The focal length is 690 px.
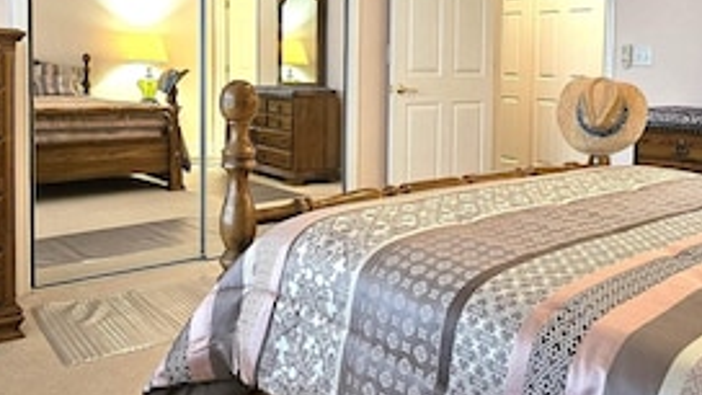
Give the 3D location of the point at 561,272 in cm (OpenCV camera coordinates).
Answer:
(34, 12, 113)

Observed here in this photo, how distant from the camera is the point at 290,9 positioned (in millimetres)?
4155

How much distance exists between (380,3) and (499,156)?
7.72ft

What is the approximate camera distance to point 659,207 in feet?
5.38

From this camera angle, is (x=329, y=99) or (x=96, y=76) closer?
(x=96, y=76)

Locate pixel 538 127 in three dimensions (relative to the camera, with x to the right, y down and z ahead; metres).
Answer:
(1.64, -0.63, 5.88)

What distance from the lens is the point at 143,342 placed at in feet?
9.15

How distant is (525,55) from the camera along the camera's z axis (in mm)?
5871

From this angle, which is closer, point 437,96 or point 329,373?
point 329,373

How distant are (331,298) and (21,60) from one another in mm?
2405

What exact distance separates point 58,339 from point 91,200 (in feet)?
3.47

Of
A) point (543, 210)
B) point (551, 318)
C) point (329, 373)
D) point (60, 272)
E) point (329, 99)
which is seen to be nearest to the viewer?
point (551, 318)

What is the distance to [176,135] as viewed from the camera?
3.86 meters

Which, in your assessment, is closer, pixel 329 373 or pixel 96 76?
pixel 329 373

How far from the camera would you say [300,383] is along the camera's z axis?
4.51ft

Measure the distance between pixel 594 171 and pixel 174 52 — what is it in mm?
2427

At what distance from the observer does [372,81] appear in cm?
430

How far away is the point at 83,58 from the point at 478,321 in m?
3.01

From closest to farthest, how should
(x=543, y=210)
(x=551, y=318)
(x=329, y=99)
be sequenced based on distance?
(x=551, y=318) → (x=543, y=210) → (x=329, y=99)

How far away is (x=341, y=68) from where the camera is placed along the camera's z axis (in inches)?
166

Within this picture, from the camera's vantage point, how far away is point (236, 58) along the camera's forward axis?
13.1ft

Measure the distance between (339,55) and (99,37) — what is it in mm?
1429

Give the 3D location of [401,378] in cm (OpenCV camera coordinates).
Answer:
(8, 28, 116)
